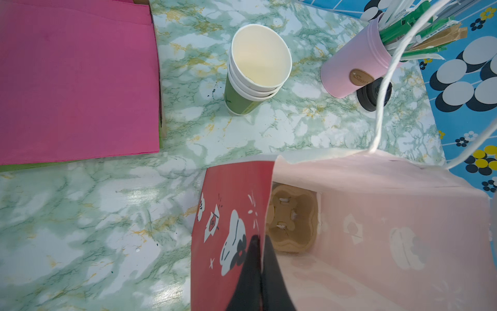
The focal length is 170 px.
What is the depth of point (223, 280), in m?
0.11
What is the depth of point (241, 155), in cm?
35.3
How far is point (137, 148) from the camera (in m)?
0.23
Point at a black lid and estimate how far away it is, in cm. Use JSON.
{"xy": [368, 92], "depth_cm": 48.1}
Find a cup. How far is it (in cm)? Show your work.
Location: (259, 57)
Edges: (227, 67), (289, 73)
Size in the image = sqrt((289 - 227)^2 + (73 - 67)^2) = 62 px
Physical size: about 8.9 cm
Distance from the camera = focal length * physical size / size in the image = 170 * 8.9 / 62 = 24.4 cm
